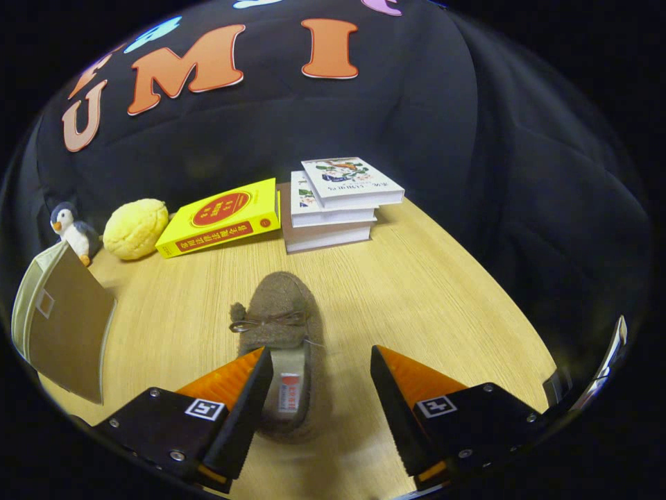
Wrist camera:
The book seen at (221, 217) is how far from the shoe seen at (281, 340)?
[A] 31.7 cm
[B] 16.5 cm
A
distance the worktop seen at (427, 305) and the round plush seen at (136, 228)
[A] 55.3 cm
[B] 78.6 cm
A
Is the round plush seen at (136, 228) set back farther from the camera than the point at (220, 147)?
[A] Yes
[B] No
B
From this vantage point, how far off is the book seen at (221, 217)?
[A] 78.5 cm
[B] 155.1 cm
[C] 20.1 cm
[D] 39.7 cm
D
The point at (348, 299) is how far from the camera?
[A] 138.2 cm
[B] 65.2 cm
[C] 30.7 cm
[D] 14.5 cm
C
quick check: the shoe seen at (281, 340) or the point at (243, 120) closer to cam?
[A] the point at (243, 120)
[B] the shoe seen at (281, 340)
B
What's the additional depth of the worktop seen at (427, 305) compared with the point at (402, 394)?
[A] 21.1 cm
[B] 14.5 cm
A
